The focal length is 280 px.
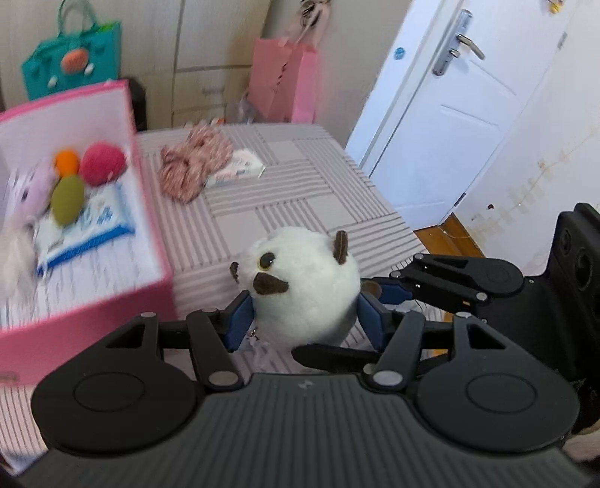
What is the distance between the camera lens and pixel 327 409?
0.156 feet

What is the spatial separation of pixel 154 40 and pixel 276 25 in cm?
46.3

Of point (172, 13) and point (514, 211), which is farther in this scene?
point (514, 211)

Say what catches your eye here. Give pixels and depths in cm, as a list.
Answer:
- olive green egg-shaped toy (67,199): 20.6 cm
- table (300,199): 37.3 cm
- deep pink ball (101,163): 26.5 cm
- pink floral fabric scrunchie (191,167): 28.9 cm
- orange ball (67,162): 24.4 cm
- round fluffy plush toy (303,288): 13.7 cm

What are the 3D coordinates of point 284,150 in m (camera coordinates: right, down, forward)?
(-0.031, -0.131, 0.437)

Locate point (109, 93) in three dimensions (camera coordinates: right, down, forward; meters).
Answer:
(-0.236, -0.168, 0.248)

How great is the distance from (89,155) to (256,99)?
2.514ft

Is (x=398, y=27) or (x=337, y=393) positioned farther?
(x=398, y=27)

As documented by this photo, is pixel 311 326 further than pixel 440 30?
No

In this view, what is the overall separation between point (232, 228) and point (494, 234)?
1.492m

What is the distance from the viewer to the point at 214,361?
65 mm

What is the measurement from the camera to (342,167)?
456mm

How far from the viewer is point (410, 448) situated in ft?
0.116

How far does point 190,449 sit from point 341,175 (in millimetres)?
433

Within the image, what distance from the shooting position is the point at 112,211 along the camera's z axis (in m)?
0.239

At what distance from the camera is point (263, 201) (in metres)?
0.349

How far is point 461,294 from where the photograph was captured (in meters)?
0.151

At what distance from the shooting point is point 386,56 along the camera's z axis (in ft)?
1.766
